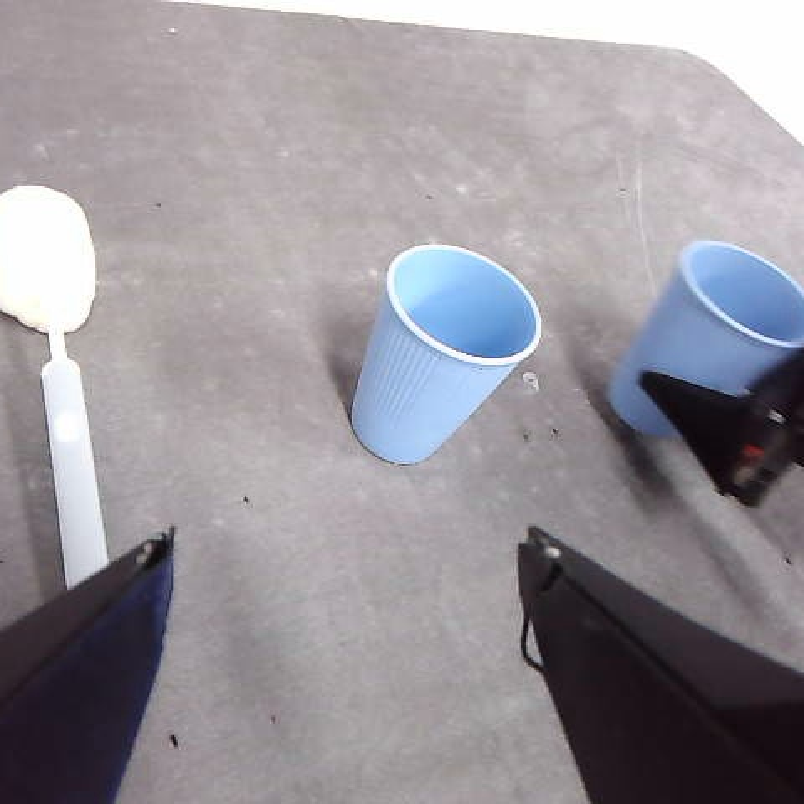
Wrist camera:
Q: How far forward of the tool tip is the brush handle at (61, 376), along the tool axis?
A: The brush handle is 25.6 centimeters ahead.
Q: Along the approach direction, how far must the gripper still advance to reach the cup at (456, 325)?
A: Looks like 31.4 centimeters.
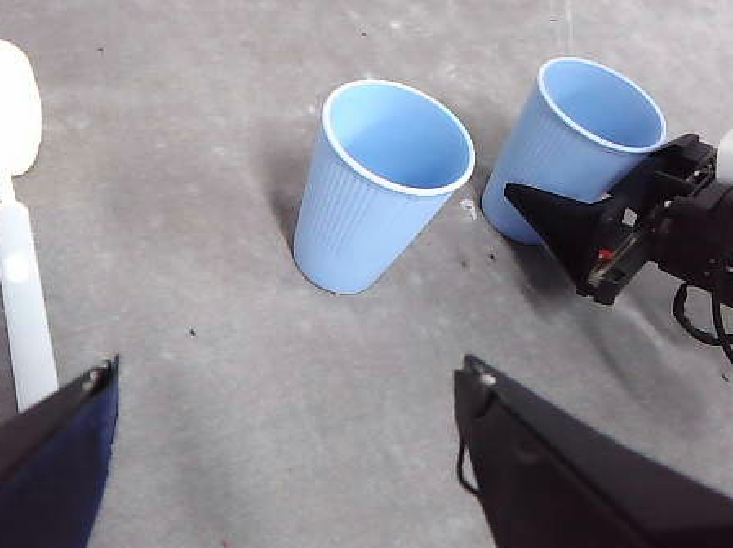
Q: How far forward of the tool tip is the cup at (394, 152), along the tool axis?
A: The cup at (394, 152) is 31.3 centimeters ahead.
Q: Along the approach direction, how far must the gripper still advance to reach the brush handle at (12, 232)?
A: Looks like 25.0 centimeters.
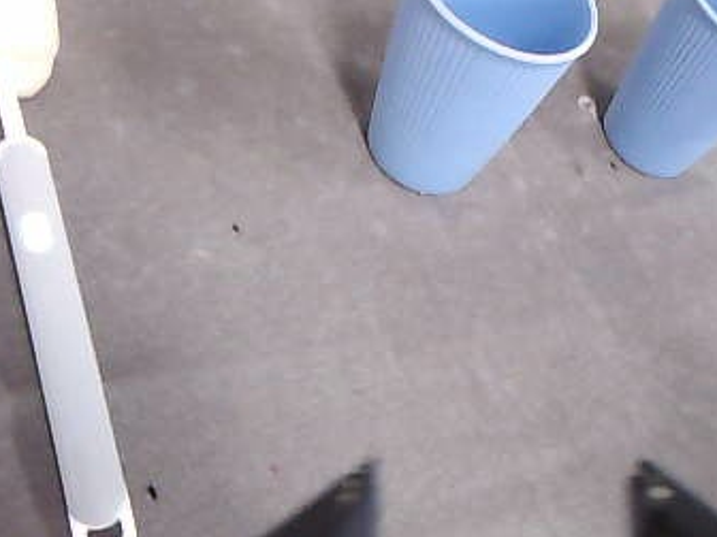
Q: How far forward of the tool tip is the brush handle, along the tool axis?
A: The brush handle is 20.9 centimeters ahead.
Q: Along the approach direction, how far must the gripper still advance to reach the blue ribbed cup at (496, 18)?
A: Looks like 36.0 centimeters.
